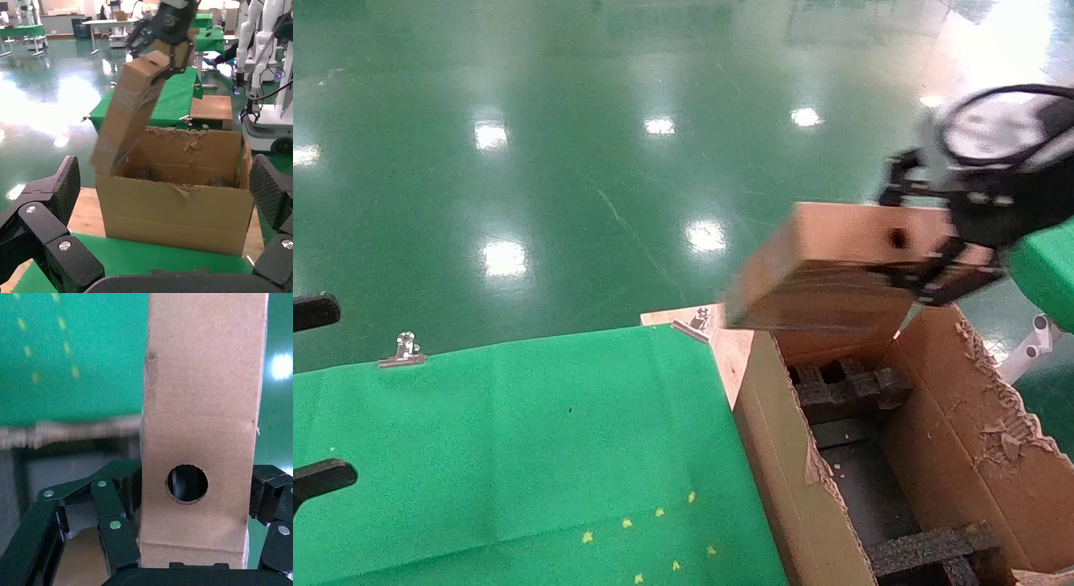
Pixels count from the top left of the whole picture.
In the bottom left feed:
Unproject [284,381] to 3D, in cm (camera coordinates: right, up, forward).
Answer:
(36.1, 15.3, 66.8)

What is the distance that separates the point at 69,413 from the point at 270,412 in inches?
19.61

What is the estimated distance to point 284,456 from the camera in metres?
0.685

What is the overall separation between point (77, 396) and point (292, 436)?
55.2 centimetres

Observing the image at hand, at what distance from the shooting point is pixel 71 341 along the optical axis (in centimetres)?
57.1

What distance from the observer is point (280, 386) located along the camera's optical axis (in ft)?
2.192

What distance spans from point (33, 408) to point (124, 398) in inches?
7.43

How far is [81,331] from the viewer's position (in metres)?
0.575

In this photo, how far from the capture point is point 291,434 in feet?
2.235

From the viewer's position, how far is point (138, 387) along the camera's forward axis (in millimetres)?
608

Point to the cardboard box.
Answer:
(199, 403)

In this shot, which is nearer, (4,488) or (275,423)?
(4,488)

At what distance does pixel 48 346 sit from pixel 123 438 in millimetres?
243

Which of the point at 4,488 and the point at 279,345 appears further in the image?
the point at 279,345

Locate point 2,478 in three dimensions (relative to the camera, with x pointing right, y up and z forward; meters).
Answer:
(-0.249, -0.068, 0.484)

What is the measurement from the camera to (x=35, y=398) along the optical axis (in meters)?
0.564

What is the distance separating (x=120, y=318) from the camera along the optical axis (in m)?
0.591

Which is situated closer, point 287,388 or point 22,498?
point 22,498
